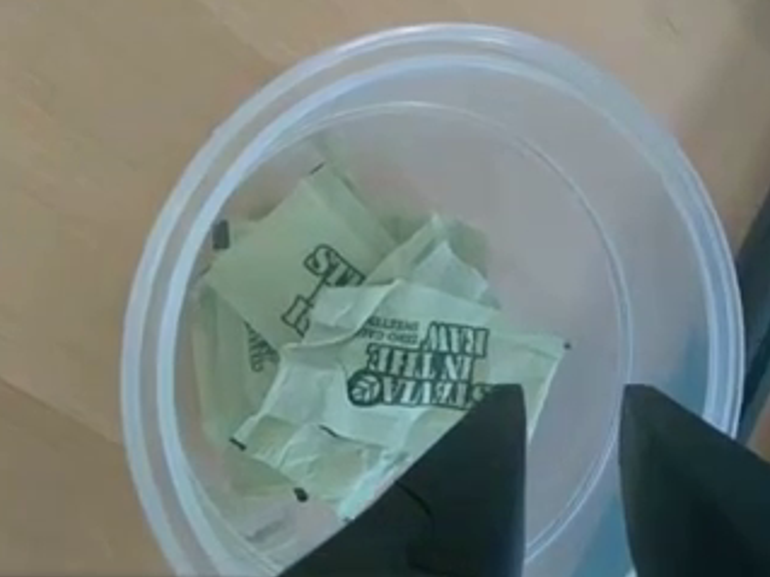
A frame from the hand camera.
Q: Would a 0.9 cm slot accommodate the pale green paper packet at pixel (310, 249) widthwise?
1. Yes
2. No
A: 2
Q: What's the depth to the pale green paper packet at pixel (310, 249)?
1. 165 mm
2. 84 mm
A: 1
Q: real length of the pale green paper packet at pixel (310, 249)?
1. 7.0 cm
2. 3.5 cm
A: 2
